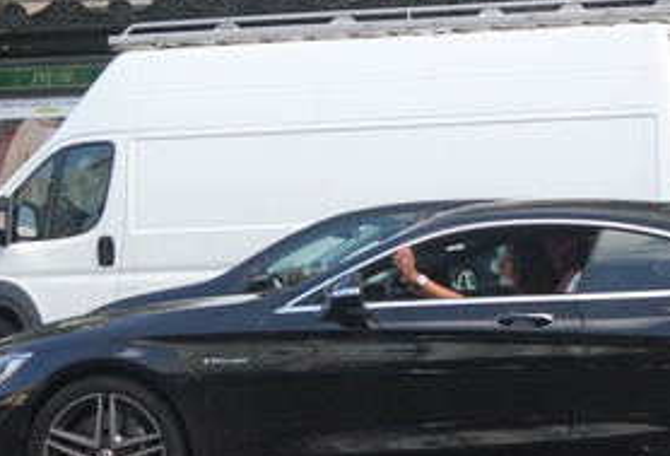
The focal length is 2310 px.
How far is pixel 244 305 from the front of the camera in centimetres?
994

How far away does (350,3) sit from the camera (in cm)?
1962

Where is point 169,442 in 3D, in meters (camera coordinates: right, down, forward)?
(-0.70, 0.91, 9.86)

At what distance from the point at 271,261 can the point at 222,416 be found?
2.33 metres

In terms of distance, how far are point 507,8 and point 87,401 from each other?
6136 millimetres

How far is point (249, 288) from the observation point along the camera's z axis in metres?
10.6

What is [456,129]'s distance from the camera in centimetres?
1473

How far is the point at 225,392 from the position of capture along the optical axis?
32.1 ft

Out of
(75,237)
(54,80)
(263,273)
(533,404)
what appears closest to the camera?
(533,404)

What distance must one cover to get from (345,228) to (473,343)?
3121mm

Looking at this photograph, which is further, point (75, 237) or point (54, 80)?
point (54, 80)

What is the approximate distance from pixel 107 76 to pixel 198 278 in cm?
161

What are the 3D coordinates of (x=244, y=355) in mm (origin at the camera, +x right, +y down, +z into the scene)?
(-380, 537, 9788)

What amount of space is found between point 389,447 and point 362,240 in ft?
9.82

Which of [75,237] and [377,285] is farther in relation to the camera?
[75,237]

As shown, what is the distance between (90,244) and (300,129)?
182cm

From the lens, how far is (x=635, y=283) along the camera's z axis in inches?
375

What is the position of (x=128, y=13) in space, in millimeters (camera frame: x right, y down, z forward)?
(-1687, -1756, 18967)

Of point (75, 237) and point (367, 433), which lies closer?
point (367, 433)

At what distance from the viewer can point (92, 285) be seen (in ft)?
52.3

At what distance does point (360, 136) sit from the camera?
49.1 ft

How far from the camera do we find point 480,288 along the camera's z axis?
9728mm

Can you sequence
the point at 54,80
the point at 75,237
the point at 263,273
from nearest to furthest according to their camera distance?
the point at 263,273
the point at 75,237
the point at 54,80
